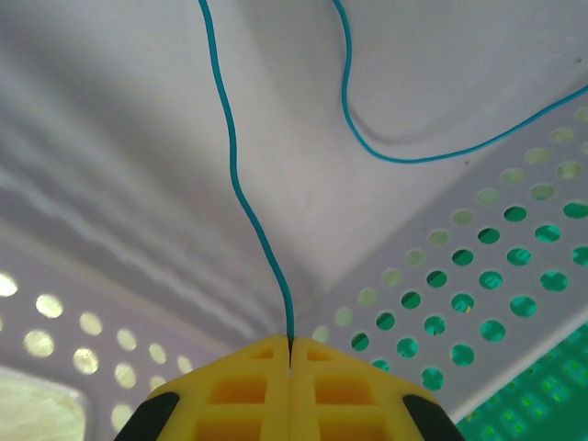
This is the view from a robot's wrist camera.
closer to viewer the spot at (245, 69) vs the spot at (568, 34): The spot at (245, 69).
sensor-to-basket floor at (138, 138) distance: 119 mm.
which nearer the spot at (154, 163) or the spot at (270, 218): The spot at (154, 163).
Distance (the basket floor at (138, 138), the spot at (568, 34)): 187 mm.
range the spot at (270, 218) to the spot at (245, 69): 60 mm.
shallower of the spot at (229, 67) and the spot at (395, 156): The spot at (229, 67).
the spot at (124, 312) camera depth: 142 mm.
